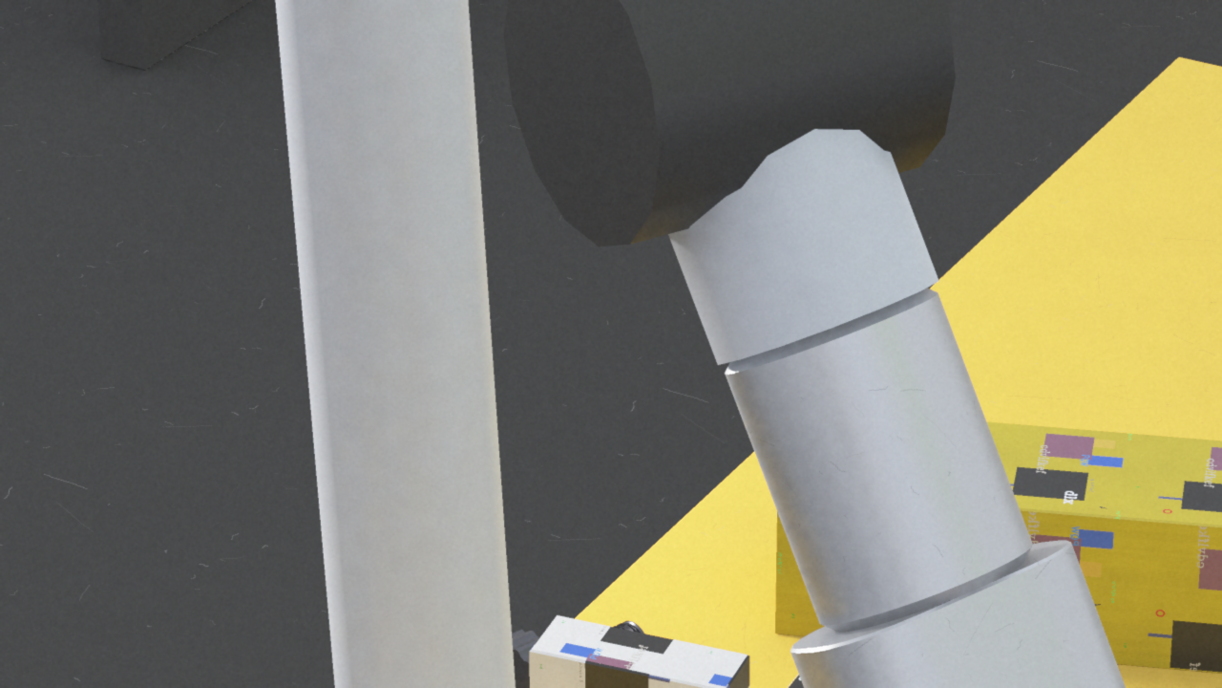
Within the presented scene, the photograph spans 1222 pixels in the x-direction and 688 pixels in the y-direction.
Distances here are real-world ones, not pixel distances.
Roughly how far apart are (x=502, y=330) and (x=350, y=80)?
95.67 inches

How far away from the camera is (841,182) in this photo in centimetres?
110.5

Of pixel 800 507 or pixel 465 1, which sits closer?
pixel 800 507

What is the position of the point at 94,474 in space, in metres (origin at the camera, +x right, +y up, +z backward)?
(-0.408, -0.103, -3.597)

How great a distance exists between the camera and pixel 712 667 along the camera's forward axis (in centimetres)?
178.4

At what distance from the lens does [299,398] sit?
12.145 feet

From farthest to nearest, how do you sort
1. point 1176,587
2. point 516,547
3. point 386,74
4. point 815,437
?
point 516,547 > point 1176,587 > point 386,74 > point 815,437

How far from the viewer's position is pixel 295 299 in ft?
12.638

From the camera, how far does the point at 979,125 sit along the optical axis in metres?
4.141

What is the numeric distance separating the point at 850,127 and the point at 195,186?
2.961m

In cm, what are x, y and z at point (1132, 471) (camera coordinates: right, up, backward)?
(22.1, -5.4, -192.8)

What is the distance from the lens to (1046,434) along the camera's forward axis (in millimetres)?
1956

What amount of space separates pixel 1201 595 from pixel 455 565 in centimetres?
55.1

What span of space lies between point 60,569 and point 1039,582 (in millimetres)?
2412

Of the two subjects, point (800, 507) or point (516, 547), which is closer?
point (800, 507)

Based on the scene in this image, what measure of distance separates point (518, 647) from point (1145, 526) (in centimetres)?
26.7

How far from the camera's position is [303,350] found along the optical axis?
12.382ft

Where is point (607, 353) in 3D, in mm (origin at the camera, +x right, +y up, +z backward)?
(-3, -7, -3768)

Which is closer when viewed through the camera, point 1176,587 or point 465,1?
point 465,1

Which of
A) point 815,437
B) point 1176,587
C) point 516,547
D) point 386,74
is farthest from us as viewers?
point 516,547

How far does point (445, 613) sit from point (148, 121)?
2747mm

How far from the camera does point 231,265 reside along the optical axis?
3.907 metres

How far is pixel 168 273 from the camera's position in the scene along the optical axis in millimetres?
3894
